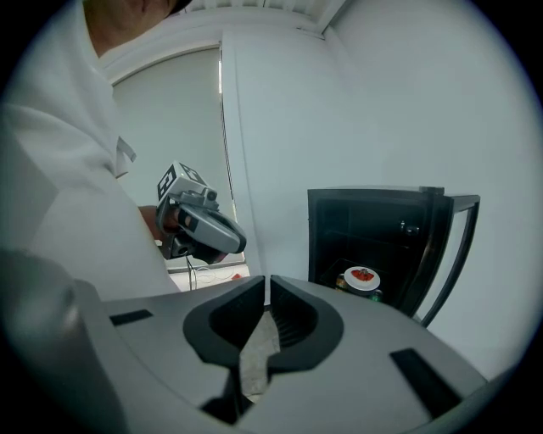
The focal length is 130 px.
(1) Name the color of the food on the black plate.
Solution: The plate is white; the food is red.
(2) Find the real distance, not the image one, between the plate @ (362,278) and point (294,136). Measure in cm. Just the number.
Solution: 88.9
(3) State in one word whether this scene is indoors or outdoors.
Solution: Indoors
(4) Tell me how far it is between point (280,175) and point (311,267). Measure in cm. Just the number.
Solution: 58.6
(5) Tell me how far into the scene the plate @ (362,278) sits, measured from the camera. Measure in cm. Just the number.
Solution: 45.4
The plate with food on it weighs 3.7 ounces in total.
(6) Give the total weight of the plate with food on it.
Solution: The plate with food on it weighs 3.7 ounces in total.
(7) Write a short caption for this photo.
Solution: Gripper view of an open black appliance
